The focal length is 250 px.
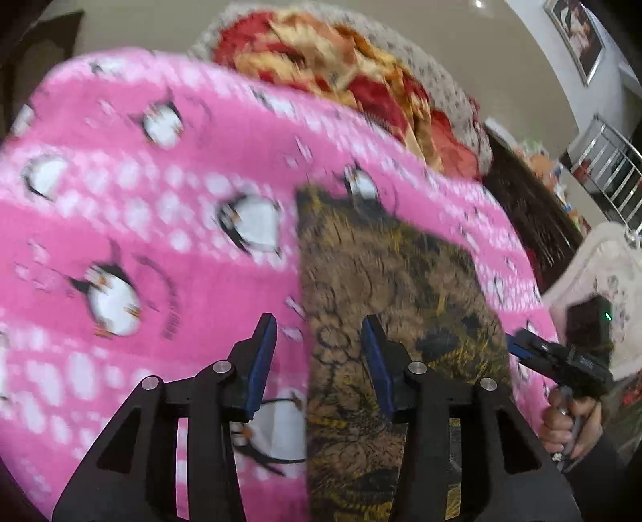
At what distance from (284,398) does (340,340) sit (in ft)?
0.158

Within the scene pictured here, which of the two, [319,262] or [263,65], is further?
[263,65]

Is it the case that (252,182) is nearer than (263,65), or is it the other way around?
(252,182)

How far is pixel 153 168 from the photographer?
0.140 meters

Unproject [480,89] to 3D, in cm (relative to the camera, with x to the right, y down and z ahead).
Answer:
(89.8, -94.7, 86.7)

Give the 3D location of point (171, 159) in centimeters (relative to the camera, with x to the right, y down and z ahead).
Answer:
(-10.7, -7.6, 14.7)

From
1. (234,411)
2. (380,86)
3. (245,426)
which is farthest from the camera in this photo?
(380,86)

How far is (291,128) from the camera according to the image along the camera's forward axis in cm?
19.6

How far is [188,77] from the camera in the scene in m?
0.151

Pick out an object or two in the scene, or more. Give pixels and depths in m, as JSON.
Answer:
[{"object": "brown patterned garment", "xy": [385, 305], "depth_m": 0.157}, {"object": "pink penguin blanket", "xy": [133, 225], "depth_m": 0.126}]

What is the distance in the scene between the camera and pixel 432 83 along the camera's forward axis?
679mm

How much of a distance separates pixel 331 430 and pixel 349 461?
0.022 metres

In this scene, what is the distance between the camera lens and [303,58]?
15.61 inches

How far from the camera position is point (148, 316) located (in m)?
0.111

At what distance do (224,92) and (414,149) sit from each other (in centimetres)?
67.0

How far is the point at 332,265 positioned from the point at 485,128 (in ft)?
5.249

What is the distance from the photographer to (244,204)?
0.174 metres

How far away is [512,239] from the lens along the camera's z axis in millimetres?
450
